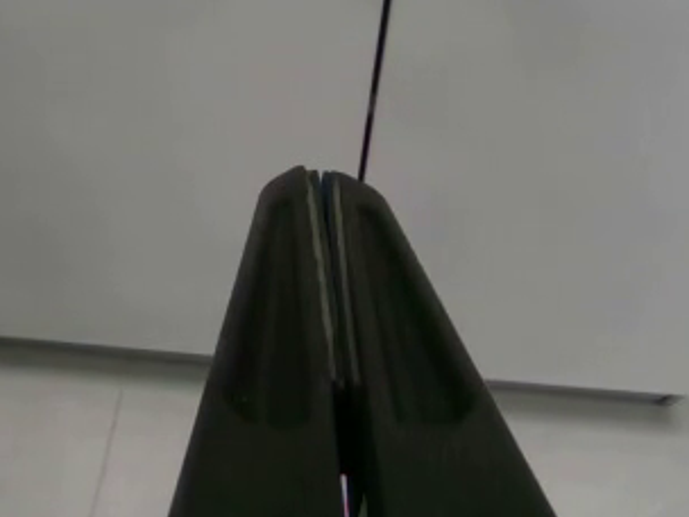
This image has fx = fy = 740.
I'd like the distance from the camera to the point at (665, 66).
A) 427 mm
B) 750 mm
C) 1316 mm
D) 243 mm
A) 427 mm

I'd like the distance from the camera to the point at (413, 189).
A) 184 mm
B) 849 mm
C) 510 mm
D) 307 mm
C) 510 mm

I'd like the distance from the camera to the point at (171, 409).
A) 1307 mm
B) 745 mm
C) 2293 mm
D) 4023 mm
B) 745 mm

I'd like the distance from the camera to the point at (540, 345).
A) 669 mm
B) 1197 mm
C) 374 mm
A) 669 mm

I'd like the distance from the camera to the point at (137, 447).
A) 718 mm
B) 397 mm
A) 718 mm

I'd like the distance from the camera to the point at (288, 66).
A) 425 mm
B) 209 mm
A) 425 mm

